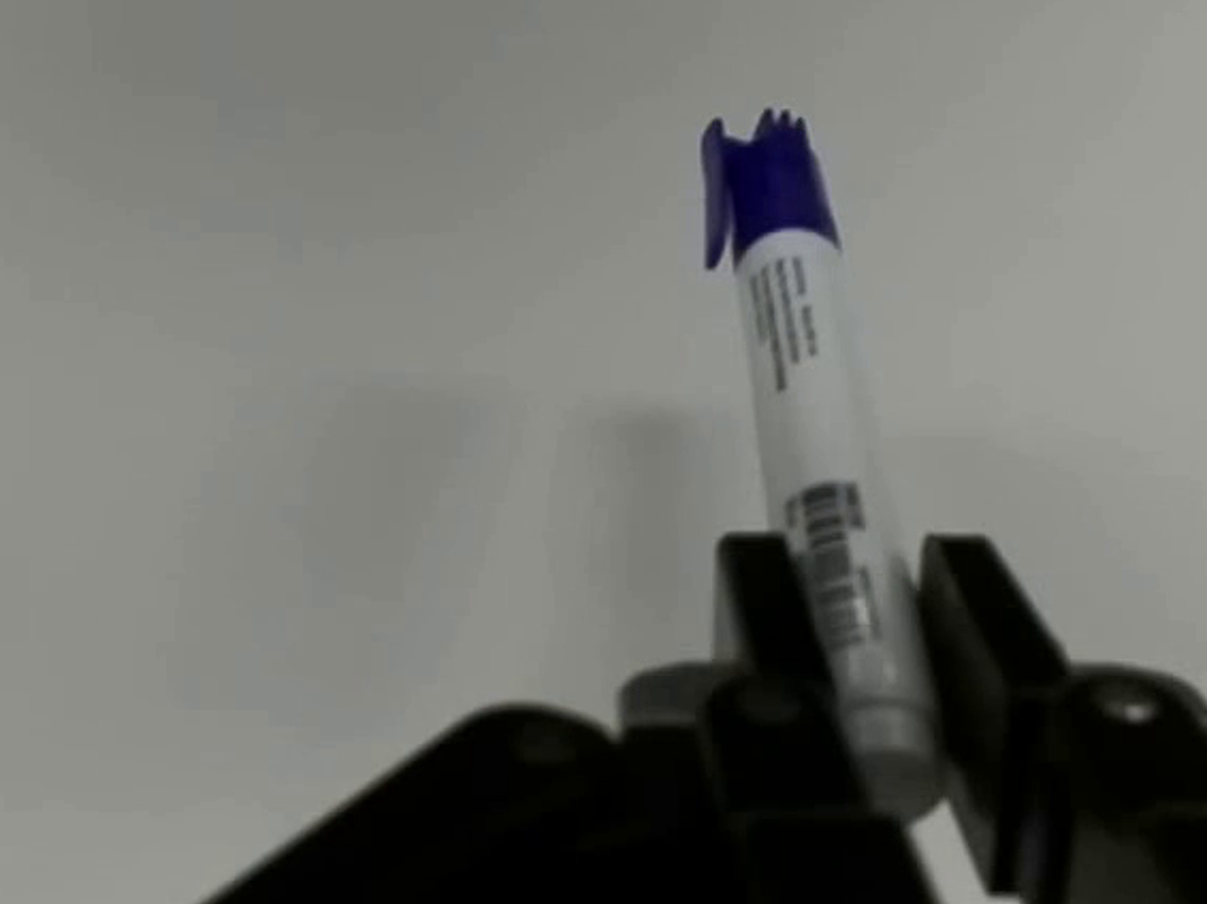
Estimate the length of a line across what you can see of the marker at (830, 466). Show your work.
True span: about 1.3 cm
Edge pixels: (764, 480), (874, 457)
Apparent span = sqrt((874 - 764)^2 + (480 - 457)^2) = 112 px
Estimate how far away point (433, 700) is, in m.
0.267
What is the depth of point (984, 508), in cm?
29.3
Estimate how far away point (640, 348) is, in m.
0.306
